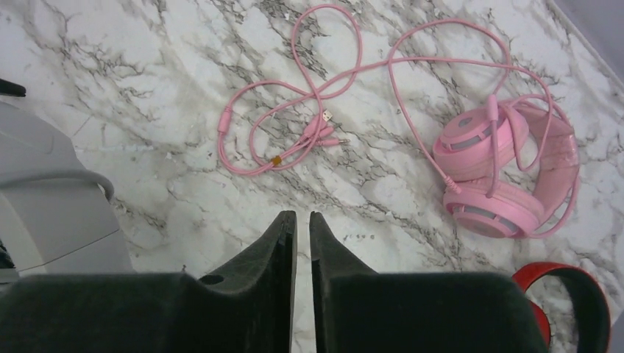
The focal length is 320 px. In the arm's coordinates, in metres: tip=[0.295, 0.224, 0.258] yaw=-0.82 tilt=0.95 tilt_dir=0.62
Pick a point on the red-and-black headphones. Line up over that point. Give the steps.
Red-and-black headphones: pixel (575, 295)
Spot straight below the gripper: (274, 207)
Gap right in the image ≈ 0.011 m
Gap up in the image ≈ -0.002 m
Image right, in the arm's axes = (cos(yaw), sin(yaw)) = (cos(-0.82), sin(-0.82)) = (0.682, -0.731)
Image up, in the arm's axes = (-sin(yaw), cos(yaw)) = (0.731, 0.682)
Move = gap right * image right + gap up * image up = 0.011 * (0.682, -0.731) + (-0.002) * (0.731, 0.682) = (0.006, -0.009) m
New position = tip + move = (0.295, 0.224) + (0.006, -0.009) = (0.301, 0.215) m
Distance to move = sqrt(0.006^2 + (-0.009)^2) = 0.011 m
Lined up before the move (within 0.02 m)? 0.011 < 0.02, so yes
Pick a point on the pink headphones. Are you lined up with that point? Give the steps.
Pink headphones: pixel (506, 203)
Spot straight below the gripper: (274, 207)
Gap right in the image ≈ 0.236 m
Gap up in the image ≈ 0.003 m
Image right, in the arm's axes = (cos(yaw), sin(yaw)) = (cos(-0.82), sin(-0.82)) = (0.682, -0.731)
Image up, in the arm's axes = (-sin(yaw), cos(yaw)) = (0.731, 0.682)
Move = gap right * image right + gap up * image up = 0.236 * (0.682, -0.731) + 0.003 * (0.731, 0.682) = (0.163, -0.170) m
New position = tip + move = (0.295, 0.224) + (0.163, -0.170) = (0.458, 0.054) m
Distance to move = sqrt(0.163^2 + (-0.170)^2) = 0.236 m
Lined up (within 0.02 m)? 0.236 >= 0.02, so no
